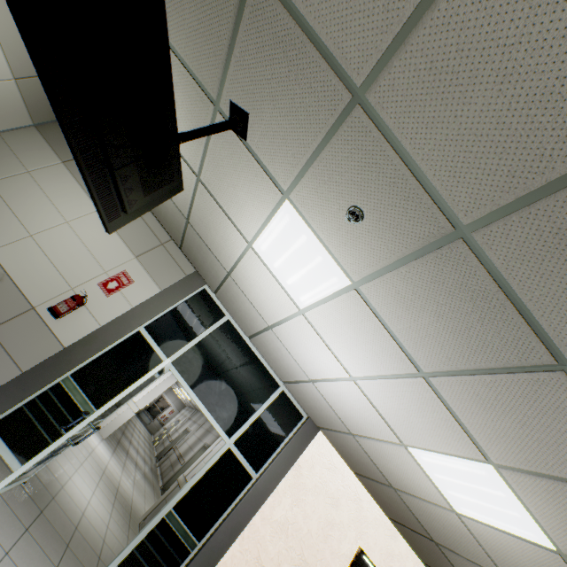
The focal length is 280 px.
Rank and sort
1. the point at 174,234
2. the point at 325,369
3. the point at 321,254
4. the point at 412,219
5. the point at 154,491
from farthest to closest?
the point at 154,491 → the point at 174,234 → the point at 325,369 → the point at 321,254 → the point at 412,219

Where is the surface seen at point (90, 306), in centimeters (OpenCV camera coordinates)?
(-288, 35, 424)

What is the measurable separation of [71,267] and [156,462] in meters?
14.8

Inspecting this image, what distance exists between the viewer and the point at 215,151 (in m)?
2.86

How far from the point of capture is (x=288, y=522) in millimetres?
4387

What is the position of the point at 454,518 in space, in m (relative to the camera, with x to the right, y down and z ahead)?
(2.09, 2.87, 3.45)

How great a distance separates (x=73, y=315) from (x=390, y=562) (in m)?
6.52

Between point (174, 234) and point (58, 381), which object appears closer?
point (58, 381)

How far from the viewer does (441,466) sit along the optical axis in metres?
3.06

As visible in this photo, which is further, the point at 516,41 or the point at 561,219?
the point at 561,219

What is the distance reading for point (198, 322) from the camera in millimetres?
4859

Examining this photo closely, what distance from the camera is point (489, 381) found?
6.81 ft

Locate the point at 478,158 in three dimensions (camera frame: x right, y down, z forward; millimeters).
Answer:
(980, -629, 1423)

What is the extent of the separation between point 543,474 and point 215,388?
3.97 meters

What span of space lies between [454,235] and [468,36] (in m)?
0.95

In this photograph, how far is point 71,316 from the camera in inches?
161

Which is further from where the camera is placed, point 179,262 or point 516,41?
point 179,262

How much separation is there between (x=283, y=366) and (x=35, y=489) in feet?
11.5

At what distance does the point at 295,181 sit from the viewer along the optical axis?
236cm

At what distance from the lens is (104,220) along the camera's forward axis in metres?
2.30

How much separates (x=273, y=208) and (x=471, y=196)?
5.43ft

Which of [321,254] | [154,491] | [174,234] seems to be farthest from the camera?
[154,491]

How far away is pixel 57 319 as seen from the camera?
4023 millimetres
